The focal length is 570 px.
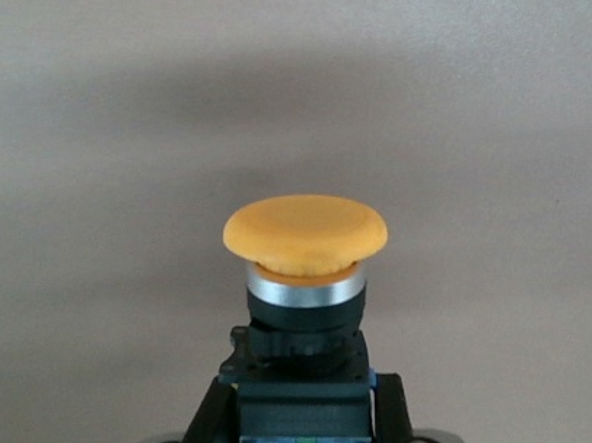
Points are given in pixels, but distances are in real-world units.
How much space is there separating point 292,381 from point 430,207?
0.13m

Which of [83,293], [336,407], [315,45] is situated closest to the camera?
[336,407]

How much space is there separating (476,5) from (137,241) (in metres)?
0.18

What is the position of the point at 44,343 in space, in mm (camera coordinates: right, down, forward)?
(-122, 59, 287)

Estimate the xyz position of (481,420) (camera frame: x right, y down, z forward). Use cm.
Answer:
(9.2, 9.9, 27.6)

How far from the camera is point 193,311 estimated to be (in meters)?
0.27

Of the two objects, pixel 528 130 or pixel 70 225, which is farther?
pixel 70 225

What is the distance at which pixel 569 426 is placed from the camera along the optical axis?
27.3 cm

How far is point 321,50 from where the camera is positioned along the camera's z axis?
23.1cm

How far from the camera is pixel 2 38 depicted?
0.24 m

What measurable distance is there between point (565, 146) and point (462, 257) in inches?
2.58

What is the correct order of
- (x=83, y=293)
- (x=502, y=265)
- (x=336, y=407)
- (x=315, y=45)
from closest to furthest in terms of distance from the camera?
(x=336, y=407) → (x=315, y=45) → (x=502, y=265) → (x=83, y=293)

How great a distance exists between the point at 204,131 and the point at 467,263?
131 mm

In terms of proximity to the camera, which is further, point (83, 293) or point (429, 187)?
point (83, 293)

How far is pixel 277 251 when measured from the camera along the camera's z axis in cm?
13.0

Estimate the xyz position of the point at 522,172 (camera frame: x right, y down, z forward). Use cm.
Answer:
(9.9, -2.1, 23.8)

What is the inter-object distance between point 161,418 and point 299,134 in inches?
6.35

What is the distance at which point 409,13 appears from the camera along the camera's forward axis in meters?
0.22

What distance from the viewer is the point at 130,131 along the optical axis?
0.25 metres

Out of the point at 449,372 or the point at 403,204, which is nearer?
the point at 403,204

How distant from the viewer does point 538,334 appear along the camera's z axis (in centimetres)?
26.0

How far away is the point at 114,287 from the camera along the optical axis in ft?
0.90

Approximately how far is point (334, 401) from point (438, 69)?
149 mm
